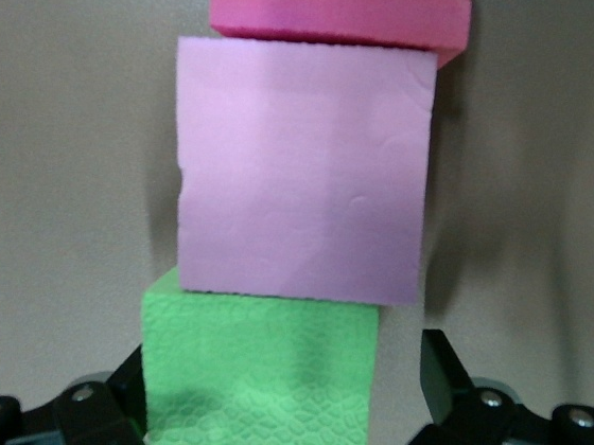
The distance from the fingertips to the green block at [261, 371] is 0.061 m.
